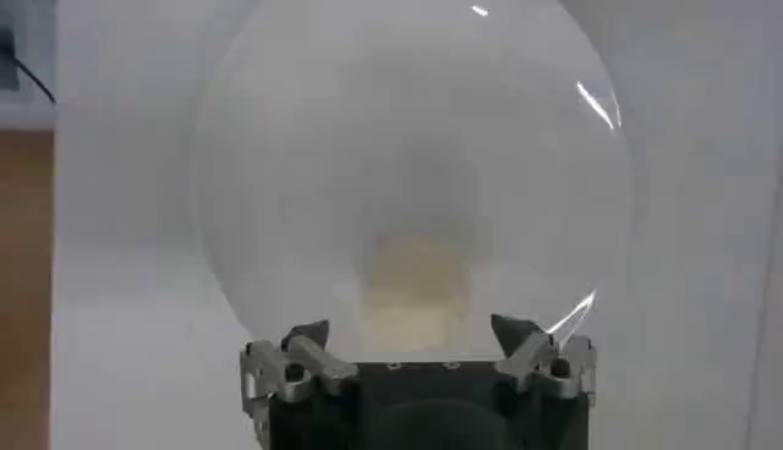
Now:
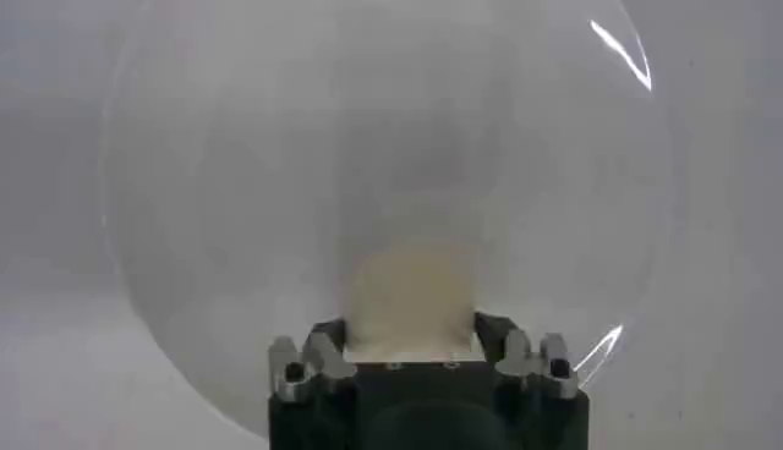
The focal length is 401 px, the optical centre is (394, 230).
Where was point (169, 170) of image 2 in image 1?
[240, 159]
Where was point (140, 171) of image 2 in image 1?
[220, 159]
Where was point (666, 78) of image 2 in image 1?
[633, 120]
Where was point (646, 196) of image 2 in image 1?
[610, 212]
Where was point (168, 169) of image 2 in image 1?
[240, 158]
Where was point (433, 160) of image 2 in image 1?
[444, 170]
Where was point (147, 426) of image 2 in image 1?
[200, 361]
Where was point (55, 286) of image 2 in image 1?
[140, 243]
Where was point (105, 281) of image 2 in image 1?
[179, 242]
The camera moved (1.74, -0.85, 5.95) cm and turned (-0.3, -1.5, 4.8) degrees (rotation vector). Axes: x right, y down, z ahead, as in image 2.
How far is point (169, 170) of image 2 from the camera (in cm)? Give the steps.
Match in image 1: (240, 159)
Lens distortion: small
Corrected for the turn = (240, 159) rotated by (0.3, 1.5, -4.8) degrees = (246, 170)
Parallax in x = 246 - 169 = 77 px
Pixels from centre = 246 - 394 = -148 px
Depth = (focal length · move right - pixels from centre · move ahead) / parallax = (401 · 1.74 - (-148) · 5.95) / 77 = (697.74 - (-880.6)) / 77 = 1578.34 / 77 = 20.5 cm
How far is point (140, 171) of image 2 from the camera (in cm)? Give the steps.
Match in image 1: (220, 159)
Lens distortion: small
Corrected for the turn = (220, 159) rotated by (0.3, 1.5, -4.8) degrees = (227, 172)
Parallax in x = 227 - 140 = 87 px
Pixels from centre = 227 - 394 = -167 px
Depth = (focal length · move right - pixels from centre · move ahead) / parallax = (401 · 1.74 - (-167) · 5.95) / 87 = (697.74 - (-993.65)) / 87 = 1691.39 / 87 = 19.4 cm
